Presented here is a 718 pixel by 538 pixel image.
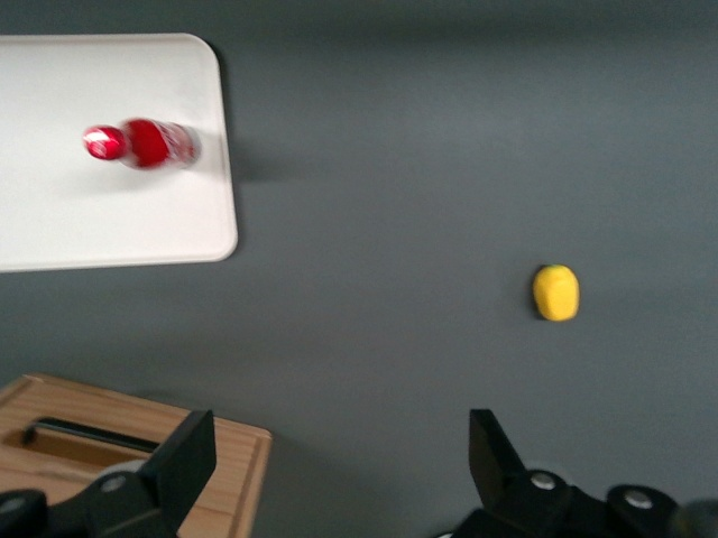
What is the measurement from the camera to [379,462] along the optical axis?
668mm

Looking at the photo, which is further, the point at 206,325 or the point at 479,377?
the point at 479,377

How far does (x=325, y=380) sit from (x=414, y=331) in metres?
0.15

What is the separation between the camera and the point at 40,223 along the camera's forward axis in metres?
0.53

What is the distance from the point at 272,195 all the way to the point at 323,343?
0.707 ft

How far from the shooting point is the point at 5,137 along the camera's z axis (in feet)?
1.66

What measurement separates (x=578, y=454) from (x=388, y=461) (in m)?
0.31

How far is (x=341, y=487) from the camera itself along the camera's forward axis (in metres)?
0.67

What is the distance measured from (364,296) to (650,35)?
0.49 m

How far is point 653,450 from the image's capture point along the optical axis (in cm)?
70.9

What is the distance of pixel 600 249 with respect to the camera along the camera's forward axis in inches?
23.95

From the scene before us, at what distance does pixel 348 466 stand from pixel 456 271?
0.34 m

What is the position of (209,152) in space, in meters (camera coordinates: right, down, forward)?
(-0.191, -0.143, 0.528)

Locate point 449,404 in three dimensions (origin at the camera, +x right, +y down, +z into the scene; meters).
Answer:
(0.128, 0.204, 0.652)

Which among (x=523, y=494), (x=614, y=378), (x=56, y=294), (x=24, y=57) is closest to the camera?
(x=523, y=494)

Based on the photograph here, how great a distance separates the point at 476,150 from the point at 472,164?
1.7 cm

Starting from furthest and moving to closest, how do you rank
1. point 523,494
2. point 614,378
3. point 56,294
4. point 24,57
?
point 614,378 → point 56,294 → point 24,57 → point 523,494

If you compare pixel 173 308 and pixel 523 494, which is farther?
pixel 173 308

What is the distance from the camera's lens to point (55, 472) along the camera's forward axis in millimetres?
451

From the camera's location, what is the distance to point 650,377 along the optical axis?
0.67 m

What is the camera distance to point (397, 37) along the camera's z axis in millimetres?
515

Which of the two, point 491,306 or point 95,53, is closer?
point 95,53

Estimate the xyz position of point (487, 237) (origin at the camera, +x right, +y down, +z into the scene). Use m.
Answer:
(0.167, -0.044, 0.589)
